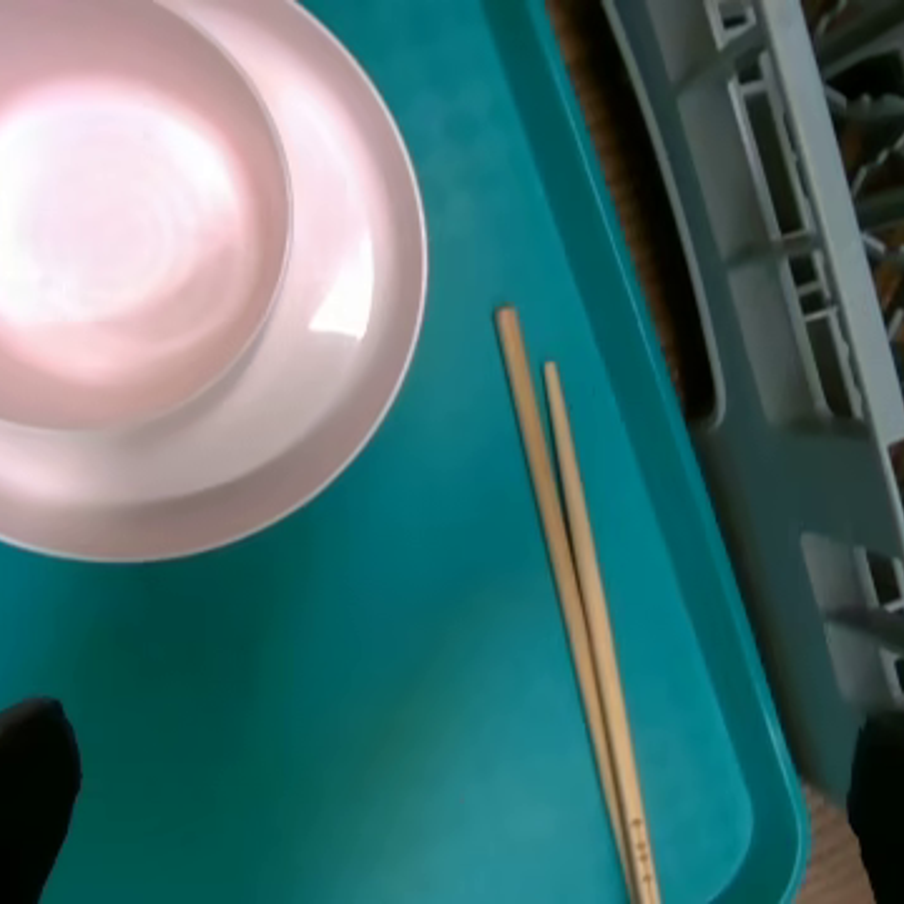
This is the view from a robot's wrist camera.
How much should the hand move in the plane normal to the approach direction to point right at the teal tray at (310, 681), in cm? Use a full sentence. Aligning the claw with the teal tray at (310, 681) in the gripper's frame takes 5.4 cm left and 12.5 cm down.
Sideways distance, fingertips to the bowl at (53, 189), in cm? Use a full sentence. The lateral offset of the bowl at (53, 189) from the gripper fingertips is 12.7 cm left.
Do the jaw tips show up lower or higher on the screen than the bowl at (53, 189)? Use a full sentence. In the 2D image, the jaw tips appear lower than the bowl at (53, 189).
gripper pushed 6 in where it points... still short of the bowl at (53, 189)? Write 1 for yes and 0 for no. 1
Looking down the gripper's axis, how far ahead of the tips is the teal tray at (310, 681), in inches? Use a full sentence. In the gripper's forward direction, the gap from the tips to the teal tray at (310, 681) measures 5.9 in.
